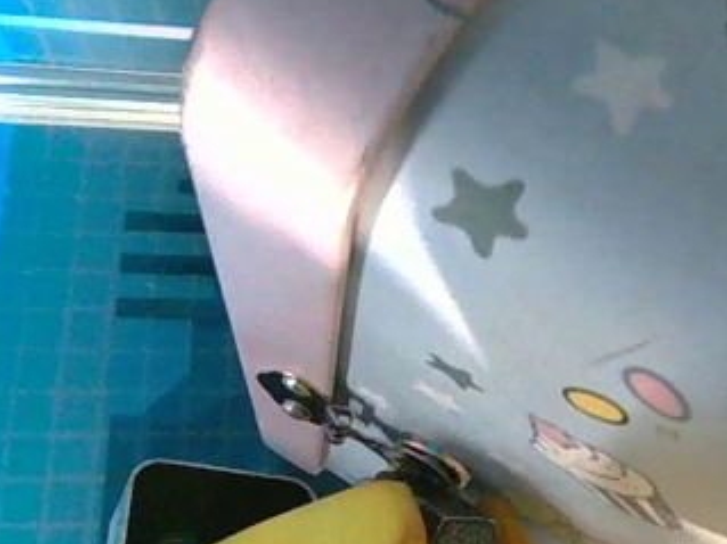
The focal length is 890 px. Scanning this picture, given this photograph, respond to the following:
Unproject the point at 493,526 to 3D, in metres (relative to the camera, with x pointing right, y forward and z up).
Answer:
(0.016, 0.111, -0.032)

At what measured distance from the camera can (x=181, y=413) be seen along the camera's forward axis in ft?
2.649

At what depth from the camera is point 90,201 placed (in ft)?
2.900

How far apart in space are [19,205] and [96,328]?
0.474 feet

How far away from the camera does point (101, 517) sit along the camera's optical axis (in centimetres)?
77.0

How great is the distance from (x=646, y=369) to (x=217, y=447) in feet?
2.483

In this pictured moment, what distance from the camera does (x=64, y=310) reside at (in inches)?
33.12

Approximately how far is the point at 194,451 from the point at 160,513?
24.27 inches

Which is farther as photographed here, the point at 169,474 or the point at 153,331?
the point at 153,331

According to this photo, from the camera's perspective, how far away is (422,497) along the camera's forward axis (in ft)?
0.386

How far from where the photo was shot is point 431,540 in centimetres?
11.4

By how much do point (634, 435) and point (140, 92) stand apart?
86.7 centimetres

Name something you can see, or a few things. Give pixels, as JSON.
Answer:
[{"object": "clasp", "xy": [292, 394]}, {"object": "small ring", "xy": [431, 463]}]

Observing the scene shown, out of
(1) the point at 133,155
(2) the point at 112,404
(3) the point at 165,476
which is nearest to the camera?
(3) the point at 165,476

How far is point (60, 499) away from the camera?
2.543 feet

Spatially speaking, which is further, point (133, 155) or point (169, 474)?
point (133, 155)

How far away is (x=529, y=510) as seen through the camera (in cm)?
10.5

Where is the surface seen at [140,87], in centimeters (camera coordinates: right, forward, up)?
(-20.9, 89.3, 17.5)
